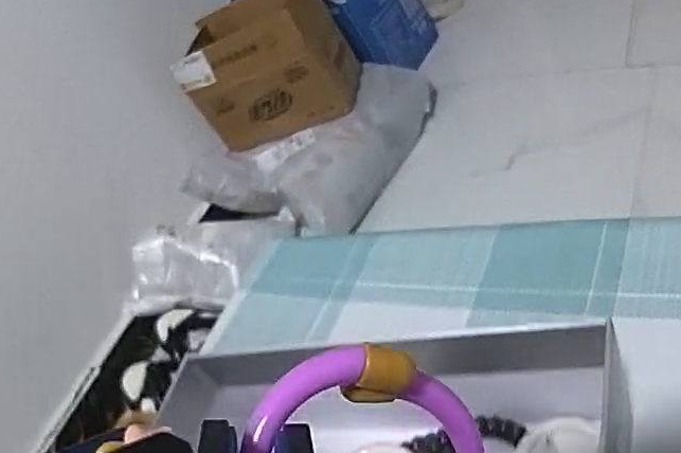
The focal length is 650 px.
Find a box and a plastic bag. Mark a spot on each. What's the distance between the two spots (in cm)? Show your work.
Box: pixel (271, 65), depth: about 106.5 cm
Plastic bag: pixel (330, 170), depth: about 105.3 cm
Gap across the image: about 20.8 cm
Depth gap = 106.5 - 105.3 = 1.2 cm
Distance = sqrt(gap across the image^2 + depth gap^2) = sqrt(20.8^2 + 1.2^2) = 20.8 cm
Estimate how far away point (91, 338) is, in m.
1.126
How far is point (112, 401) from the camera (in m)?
1.069
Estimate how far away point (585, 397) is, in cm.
21.0
